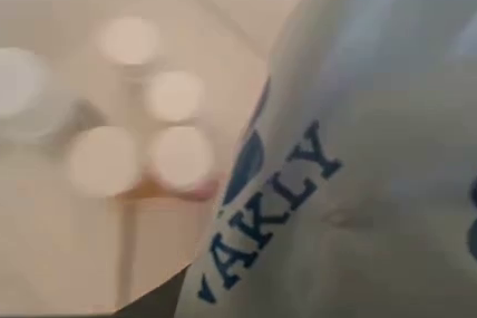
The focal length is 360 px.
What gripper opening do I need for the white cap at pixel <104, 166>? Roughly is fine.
5 cm, roughly.
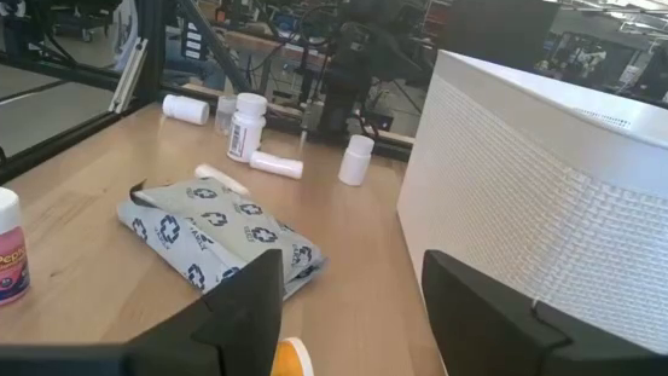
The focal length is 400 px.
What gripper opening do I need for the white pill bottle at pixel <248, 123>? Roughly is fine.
4 cm, roughly.
